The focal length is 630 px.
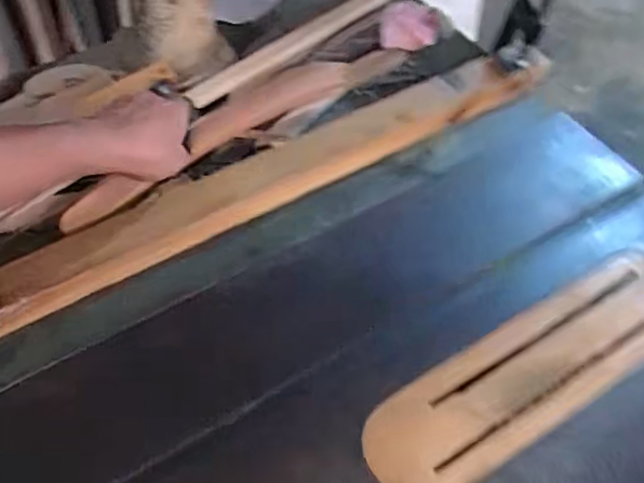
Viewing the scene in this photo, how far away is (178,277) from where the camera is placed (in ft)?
2.028

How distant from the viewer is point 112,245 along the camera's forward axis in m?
0.586

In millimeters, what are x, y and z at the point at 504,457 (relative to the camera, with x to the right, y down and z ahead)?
(152, 183, 560)

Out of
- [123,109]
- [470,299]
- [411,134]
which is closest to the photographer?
[123,109]

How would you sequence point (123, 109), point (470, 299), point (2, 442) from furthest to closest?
point (470, 299) → point (123, 109) → point (2, 442)

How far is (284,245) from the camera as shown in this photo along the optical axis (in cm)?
65.5

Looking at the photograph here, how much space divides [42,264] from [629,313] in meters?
0.568

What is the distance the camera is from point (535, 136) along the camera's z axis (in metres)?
0.792

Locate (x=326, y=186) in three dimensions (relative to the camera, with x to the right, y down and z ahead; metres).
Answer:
(0.004, -0.061, 0.702)

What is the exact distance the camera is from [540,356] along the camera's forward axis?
621mm

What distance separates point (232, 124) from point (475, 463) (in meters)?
0.428

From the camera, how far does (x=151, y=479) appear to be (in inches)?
20.18

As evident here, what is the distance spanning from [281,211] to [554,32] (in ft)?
6.210

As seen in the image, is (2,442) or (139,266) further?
(139,266)

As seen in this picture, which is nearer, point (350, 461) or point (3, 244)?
point (350, 461)

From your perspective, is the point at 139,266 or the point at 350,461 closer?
the point at 350,461

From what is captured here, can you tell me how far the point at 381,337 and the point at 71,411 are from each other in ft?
0.976

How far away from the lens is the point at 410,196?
70.8 centimetres

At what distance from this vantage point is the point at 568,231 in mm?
710

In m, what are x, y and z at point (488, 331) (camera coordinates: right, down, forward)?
(0.158, 0.086, 0.631)

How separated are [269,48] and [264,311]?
34.3 centimetres

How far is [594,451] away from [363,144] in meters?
0.375

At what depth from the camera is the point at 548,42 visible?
2258 mm
